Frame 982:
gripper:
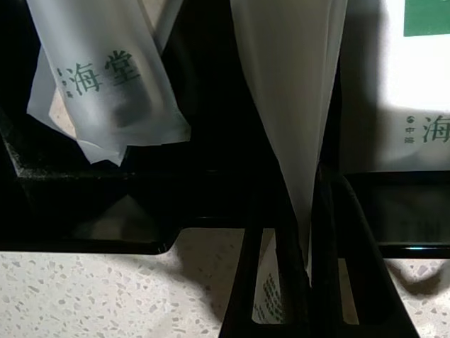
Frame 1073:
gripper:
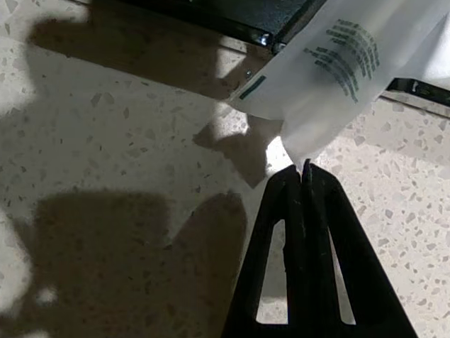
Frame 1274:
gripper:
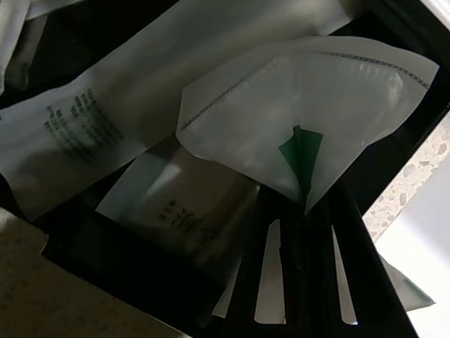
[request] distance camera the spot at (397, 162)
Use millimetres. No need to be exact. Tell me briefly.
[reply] Roughly 160 millimetres from the viewpoint.
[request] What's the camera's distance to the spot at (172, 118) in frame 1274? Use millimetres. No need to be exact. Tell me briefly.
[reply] Estimated at 157 millimetres.
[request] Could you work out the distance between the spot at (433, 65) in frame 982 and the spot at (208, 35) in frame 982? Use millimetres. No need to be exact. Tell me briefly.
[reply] It's about 69 millimetres.
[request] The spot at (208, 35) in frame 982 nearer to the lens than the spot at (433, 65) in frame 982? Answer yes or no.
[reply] no
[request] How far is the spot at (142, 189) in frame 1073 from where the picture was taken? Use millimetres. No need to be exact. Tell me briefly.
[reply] Somewhere near 191 millimetres.
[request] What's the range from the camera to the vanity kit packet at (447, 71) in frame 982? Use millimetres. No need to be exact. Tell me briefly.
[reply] Estimated at 129 millimetres.
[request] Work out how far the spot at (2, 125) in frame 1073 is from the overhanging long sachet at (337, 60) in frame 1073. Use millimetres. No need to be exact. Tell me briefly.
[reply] Just about 131 millimetres.
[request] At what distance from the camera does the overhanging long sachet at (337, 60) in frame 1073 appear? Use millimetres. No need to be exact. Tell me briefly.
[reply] Approximately 133 millimetres.
